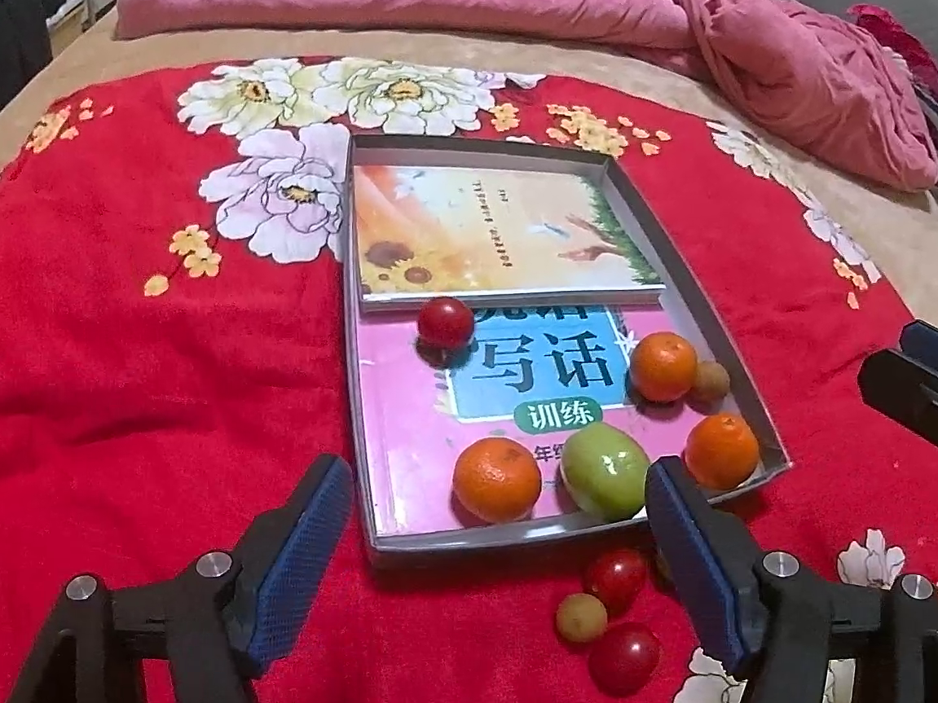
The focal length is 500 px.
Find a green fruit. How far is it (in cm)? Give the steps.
Location: (605, 465)
Edge pixels: (585, 510), (624, 433)
Apparent size = √((624 − 585)² + (510 − 433)²) = 86 px
True size ≈ 4.0 cm
Depth = focal length × true size / apparent size = 500 × 4.0 / 86 = 23.3 cm
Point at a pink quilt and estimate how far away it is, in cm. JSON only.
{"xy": [782, 64], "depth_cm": 56.4}
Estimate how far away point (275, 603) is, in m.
0.070
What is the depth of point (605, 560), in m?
0.211
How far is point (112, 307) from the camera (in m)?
0.229
